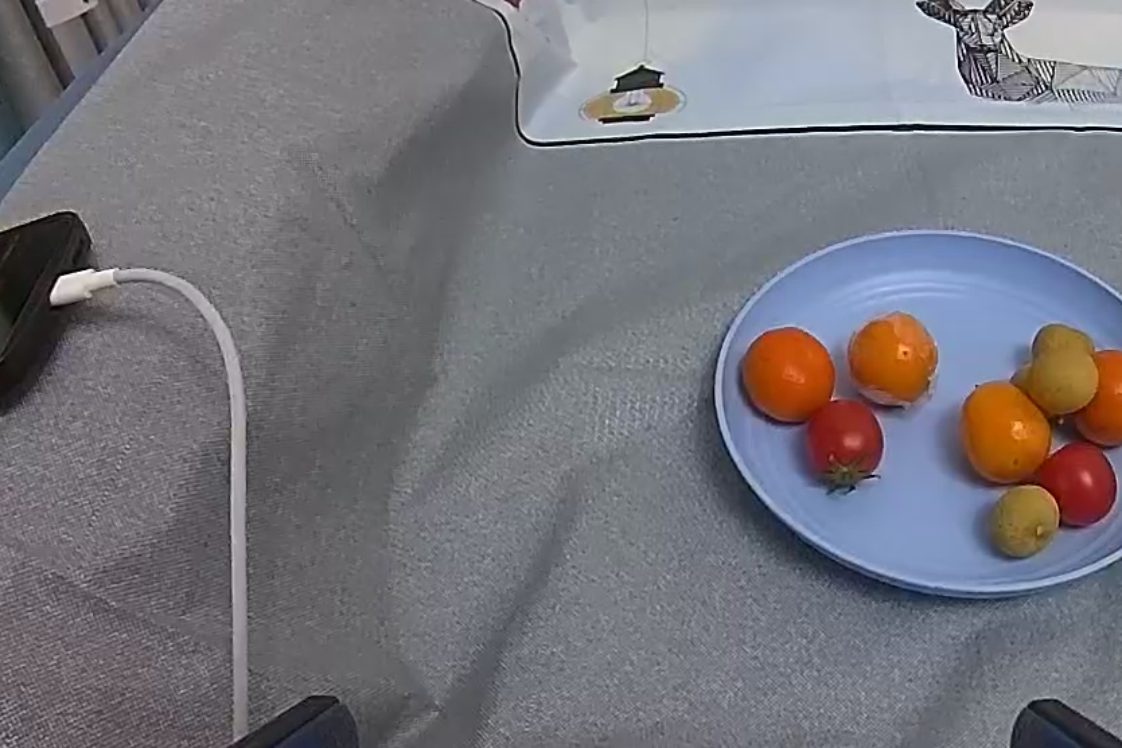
> Could you estimate how far the red cherry tomato at (842,437) is from the camera in millimetres? Number only.
377
> Quick check: the orange fruit at (790,377) wider than 80 mm? (Y/N)
N
